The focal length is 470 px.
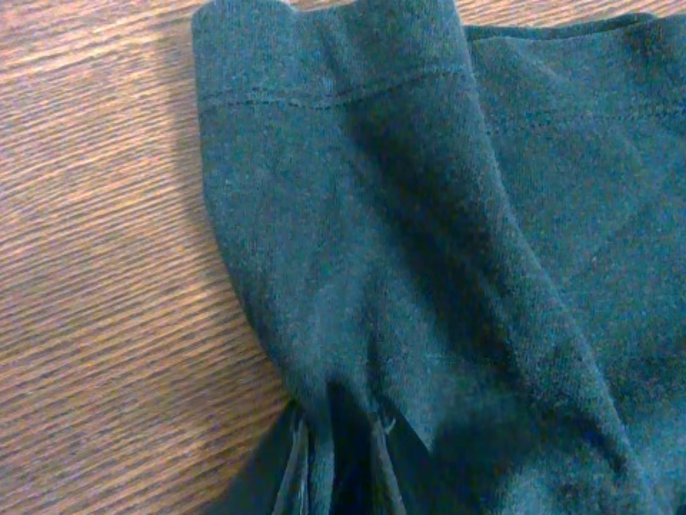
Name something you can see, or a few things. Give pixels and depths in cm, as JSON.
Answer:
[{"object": "hemmed cloth", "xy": [486, 215], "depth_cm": 10.7}]

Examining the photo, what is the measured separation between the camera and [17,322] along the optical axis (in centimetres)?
10.1

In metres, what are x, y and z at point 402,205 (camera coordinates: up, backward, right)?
(0.012, -0.111, 0.014)

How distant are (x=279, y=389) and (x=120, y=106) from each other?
79 millimetres

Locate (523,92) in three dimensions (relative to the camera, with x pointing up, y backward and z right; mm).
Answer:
(43, -120, 47)

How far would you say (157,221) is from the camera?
10.9 cm

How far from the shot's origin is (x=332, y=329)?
102 mm

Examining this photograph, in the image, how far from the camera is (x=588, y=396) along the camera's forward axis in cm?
10.1

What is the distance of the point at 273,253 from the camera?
4.08 inches

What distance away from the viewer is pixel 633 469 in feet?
0.323

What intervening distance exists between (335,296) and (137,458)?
2.13 inches

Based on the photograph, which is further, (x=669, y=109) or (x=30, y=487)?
(x=669, y=109)

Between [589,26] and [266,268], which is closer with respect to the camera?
[266,268]

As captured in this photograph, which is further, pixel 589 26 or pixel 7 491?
pixel 589 26

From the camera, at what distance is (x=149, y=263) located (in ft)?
0.350

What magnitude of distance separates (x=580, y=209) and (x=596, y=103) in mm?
31

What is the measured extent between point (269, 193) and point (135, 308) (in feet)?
0.130

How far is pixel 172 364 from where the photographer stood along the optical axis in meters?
0.103
